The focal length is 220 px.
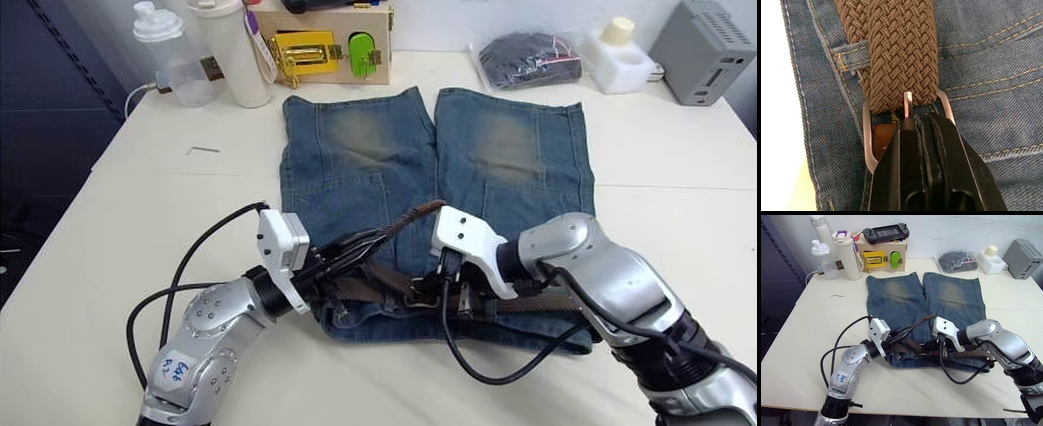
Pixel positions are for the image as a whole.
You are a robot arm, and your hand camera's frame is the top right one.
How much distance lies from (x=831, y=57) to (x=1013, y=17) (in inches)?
4.13

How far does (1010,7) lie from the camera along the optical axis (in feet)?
0.41

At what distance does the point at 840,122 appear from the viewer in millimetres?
115

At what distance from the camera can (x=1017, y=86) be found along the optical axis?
10.8cm

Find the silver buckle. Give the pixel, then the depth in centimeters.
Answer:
[870,145], 9.4 centimeters

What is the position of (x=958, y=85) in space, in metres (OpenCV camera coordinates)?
(0.029, -0.010, 0.111)

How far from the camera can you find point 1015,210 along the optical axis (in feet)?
0.30

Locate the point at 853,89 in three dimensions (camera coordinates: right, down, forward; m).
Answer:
(-0.024, -0.008, 0.114)

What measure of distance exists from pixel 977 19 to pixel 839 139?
10.1 centimetres

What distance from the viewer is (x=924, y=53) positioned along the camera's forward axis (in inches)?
3.73

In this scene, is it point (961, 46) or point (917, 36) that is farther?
point (961, 46)

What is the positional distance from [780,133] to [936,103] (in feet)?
0.29

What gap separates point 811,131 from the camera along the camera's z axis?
0.12 metres

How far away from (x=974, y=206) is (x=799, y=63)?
11.7 cm

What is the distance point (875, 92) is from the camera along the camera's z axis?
9.7cm

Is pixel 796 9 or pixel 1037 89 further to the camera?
pixel 796 9

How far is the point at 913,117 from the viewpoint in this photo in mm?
89

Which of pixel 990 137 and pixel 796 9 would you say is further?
pixel 796 9
